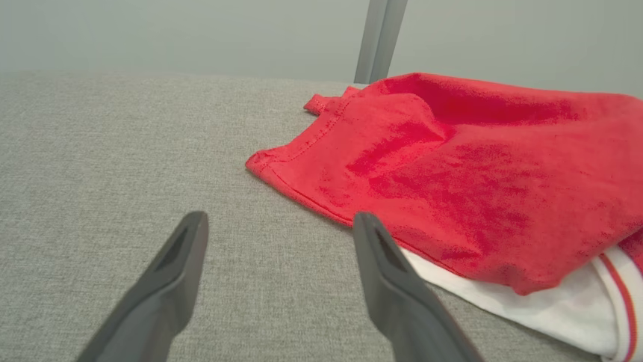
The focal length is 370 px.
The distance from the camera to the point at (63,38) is 59.8 centimeters.
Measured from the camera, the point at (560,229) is 18.3 centimeters away.
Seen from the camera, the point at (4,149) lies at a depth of 22.5 centimeters.
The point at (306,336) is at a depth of 16.1 centimeters.
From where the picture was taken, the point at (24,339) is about 13.4 centimeters away.
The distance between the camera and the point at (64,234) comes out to 17.7 centimeters.
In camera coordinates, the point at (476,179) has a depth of 21.1 centimeters.
